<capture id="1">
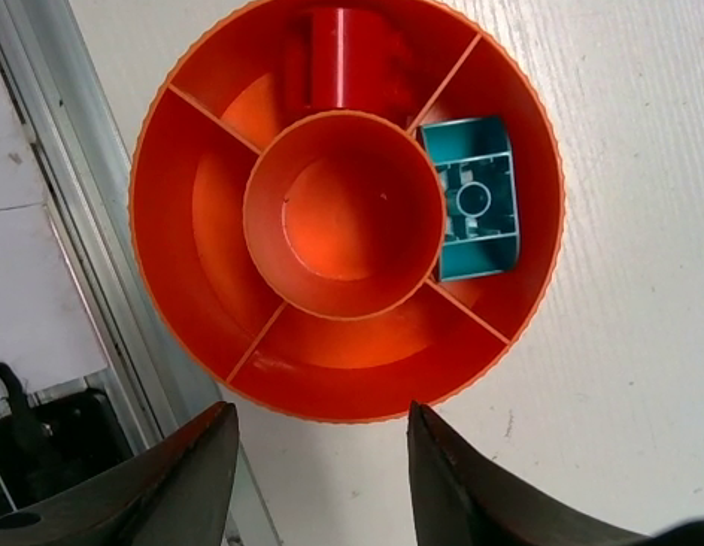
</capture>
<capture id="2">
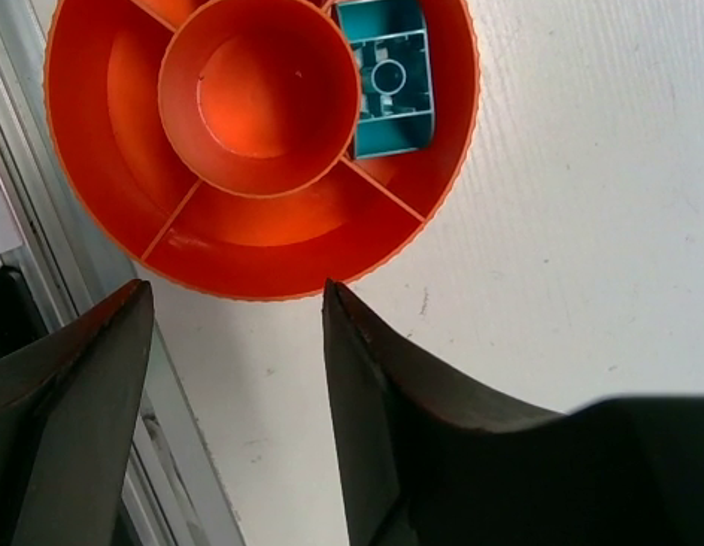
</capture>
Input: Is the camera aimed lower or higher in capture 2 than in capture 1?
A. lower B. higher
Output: A. lower
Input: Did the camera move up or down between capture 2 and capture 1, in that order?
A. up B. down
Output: A. up
